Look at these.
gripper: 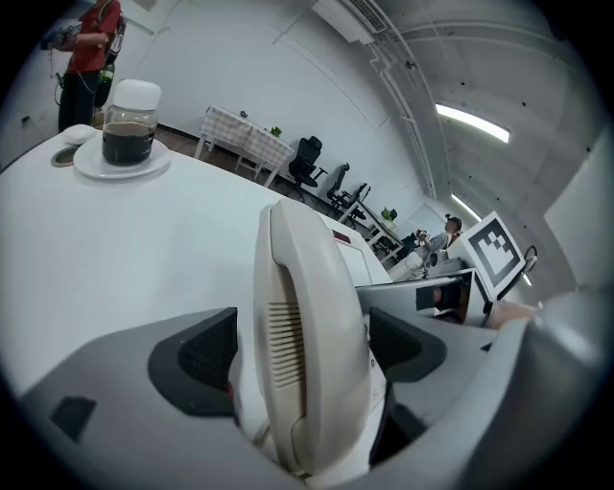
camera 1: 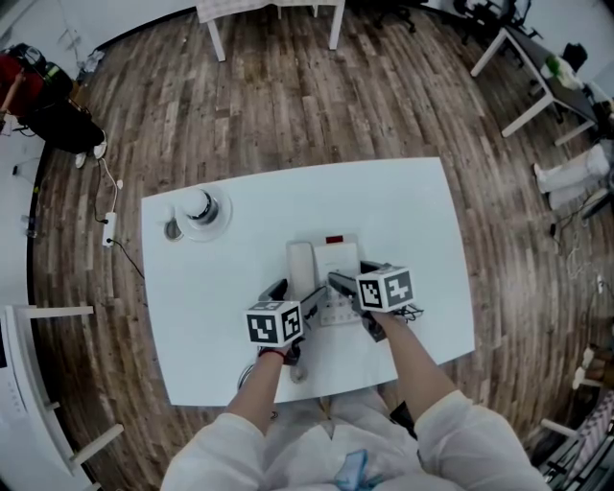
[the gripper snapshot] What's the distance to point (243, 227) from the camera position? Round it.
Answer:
Maybe 0.2 m.
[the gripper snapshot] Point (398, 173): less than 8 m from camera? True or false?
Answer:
true
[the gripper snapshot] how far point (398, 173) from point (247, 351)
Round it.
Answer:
roughly 4.8 m
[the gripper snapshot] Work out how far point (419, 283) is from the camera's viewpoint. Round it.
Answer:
0.1 m.
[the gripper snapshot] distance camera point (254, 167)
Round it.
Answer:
I'd say 2.3 m.
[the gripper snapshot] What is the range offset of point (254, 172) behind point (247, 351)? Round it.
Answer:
Estimated 2.2 m.
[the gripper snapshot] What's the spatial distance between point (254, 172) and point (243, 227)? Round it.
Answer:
Around 2.5 m.
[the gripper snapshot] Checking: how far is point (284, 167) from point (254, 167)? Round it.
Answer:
roughly 0.6 m
